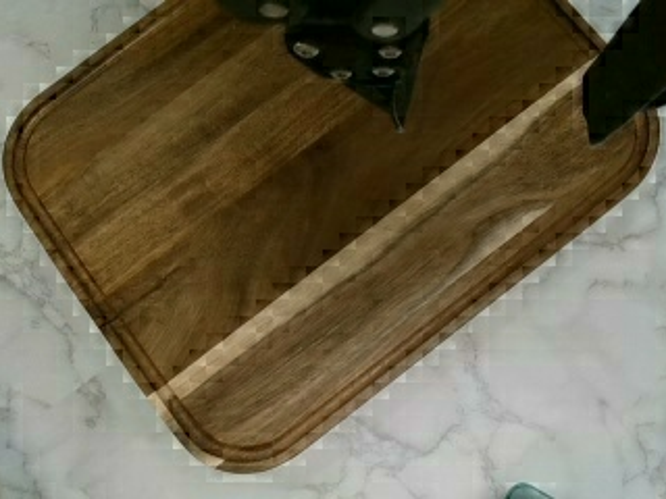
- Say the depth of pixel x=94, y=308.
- 44.4 cm
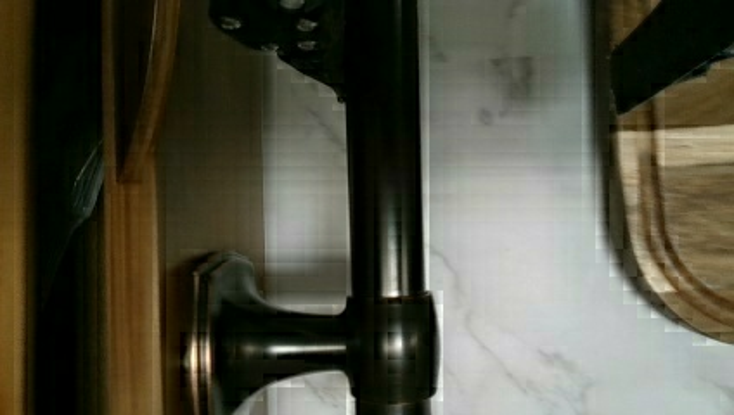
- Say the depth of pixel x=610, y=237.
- 22.4 cm
